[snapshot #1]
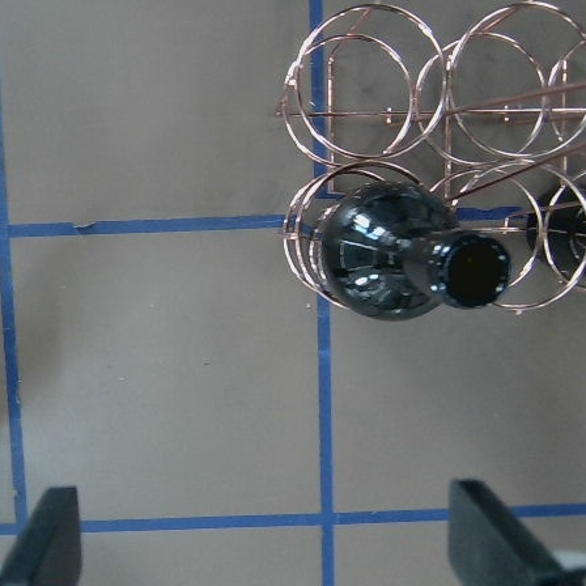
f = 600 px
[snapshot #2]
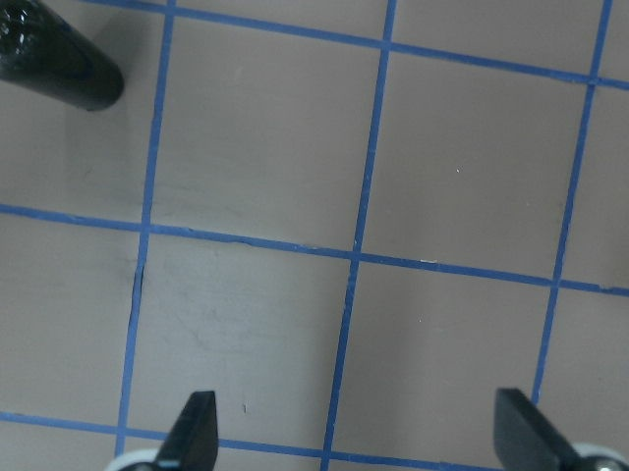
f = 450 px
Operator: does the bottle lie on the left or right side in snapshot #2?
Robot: Left.
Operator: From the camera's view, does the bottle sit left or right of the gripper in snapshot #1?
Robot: Right.
